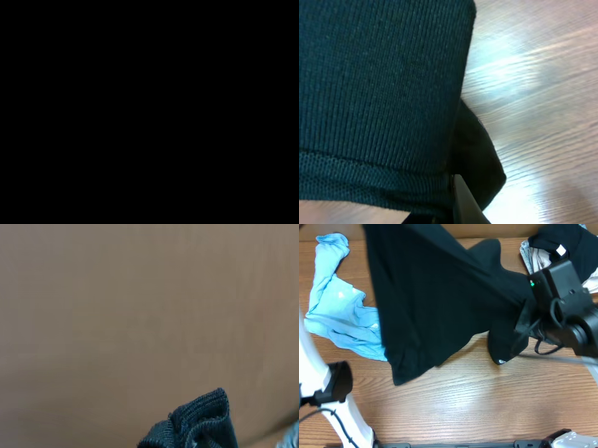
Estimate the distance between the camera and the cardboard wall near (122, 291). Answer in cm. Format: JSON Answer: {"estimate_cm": 29}
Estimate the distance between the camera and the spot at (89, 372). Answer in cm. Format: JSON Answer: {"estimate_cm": 35}
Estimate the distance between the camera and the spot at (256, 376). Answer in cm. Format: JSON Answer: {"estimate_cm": 53}
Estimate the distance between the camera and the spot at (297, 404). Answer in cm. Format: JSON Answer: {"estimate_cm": 70}
